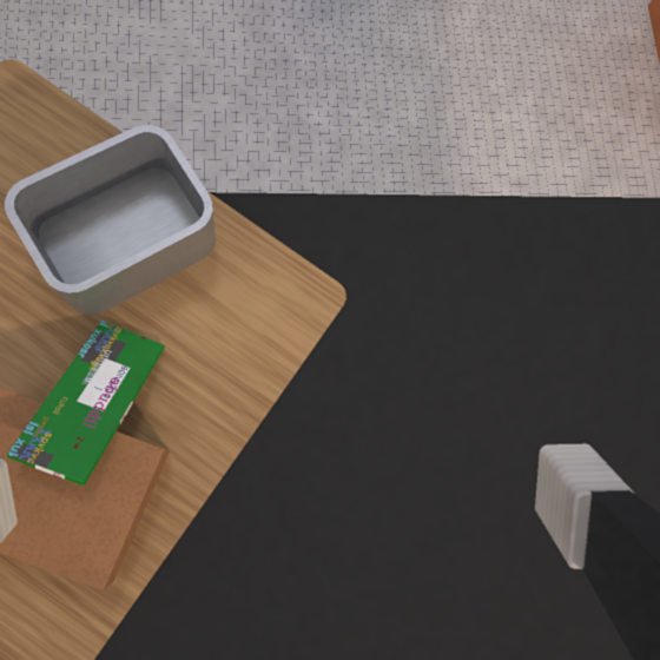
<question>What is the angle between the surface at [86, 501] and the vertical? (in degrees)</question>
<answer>90</answer>
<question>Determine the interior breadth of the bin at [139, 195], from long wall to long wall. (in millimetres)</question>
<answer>74</answer>
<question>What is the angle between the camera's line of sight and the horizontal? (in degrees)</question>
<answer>74</answer>
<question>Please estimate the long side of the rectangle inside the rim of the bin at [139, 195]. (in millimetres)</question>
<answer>106</answer>
